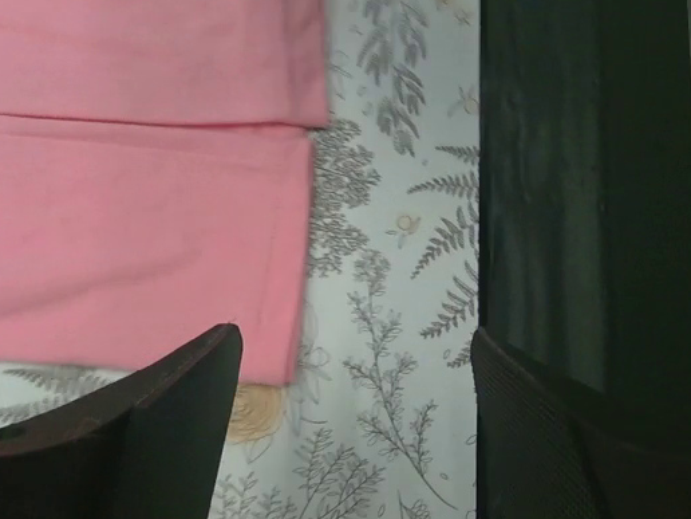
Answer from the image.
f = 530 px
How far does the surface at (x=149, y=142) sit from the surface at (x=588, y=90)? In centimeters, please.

Best guess: 23.2 cm.

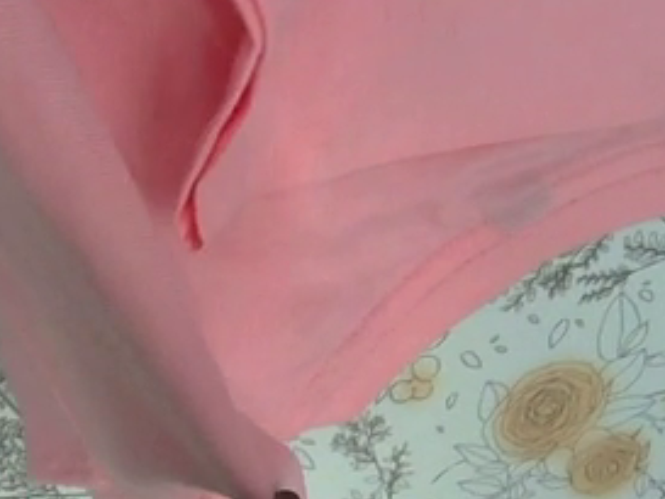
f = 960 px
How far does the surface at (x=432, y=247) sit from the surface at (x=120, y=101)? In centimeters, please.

Best guess: 9.1 cm.

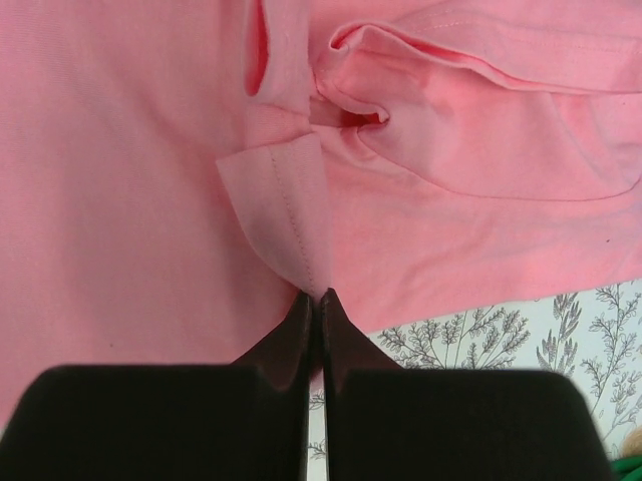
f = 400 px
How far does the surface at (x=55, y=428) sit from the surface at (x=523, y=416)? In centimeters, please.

Best guess: 3.7 cm.

